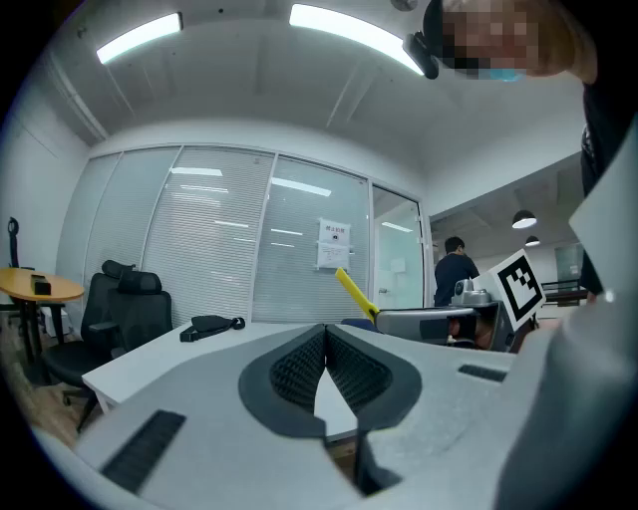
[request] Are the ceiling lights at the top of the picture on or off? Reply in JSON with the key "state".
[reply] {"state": "on"}
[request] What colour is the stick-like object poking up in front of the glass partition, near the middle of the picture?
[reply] Yellow
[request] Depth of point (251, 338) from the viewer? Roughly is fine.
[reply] 780 mm.
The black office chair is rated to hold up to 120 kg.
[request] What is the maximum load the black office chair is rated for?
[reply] 120 kg
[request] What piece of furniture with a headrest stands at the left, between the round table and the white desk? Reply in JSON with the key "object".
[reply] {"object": "office chair"}
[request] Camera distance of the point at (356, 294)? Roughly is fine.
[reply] 182 mm.
